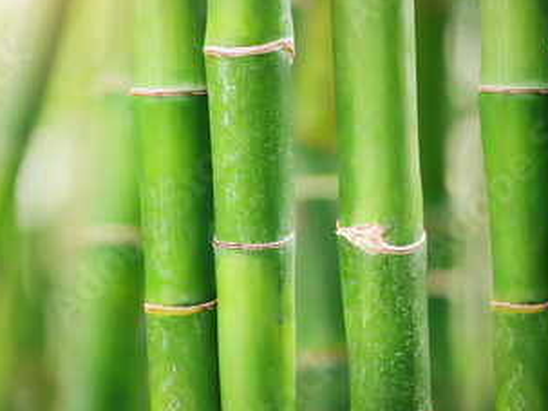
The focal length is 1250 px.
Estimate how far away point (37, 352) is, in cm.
91.5
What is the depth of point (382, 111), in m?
0.84
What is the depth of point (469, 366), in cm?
93.0
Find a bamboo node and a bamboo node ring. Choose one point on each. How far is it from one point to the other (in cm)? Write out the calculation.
Bamboo node: pixel (375, 239), depth ≈ 85.3 cm
Bamboo node ring: pixel (254, 49), depth ≈ 82.7 cm
Difference across the image ≈ 15.3 cm
Depth difference = 85.3 - 82.7 = 2.6 cm
Total distance = sqrt(difference across the image^2 + depth difference^2) = sqrt(15.3^2 + 2.6^2) = 15.5 cm
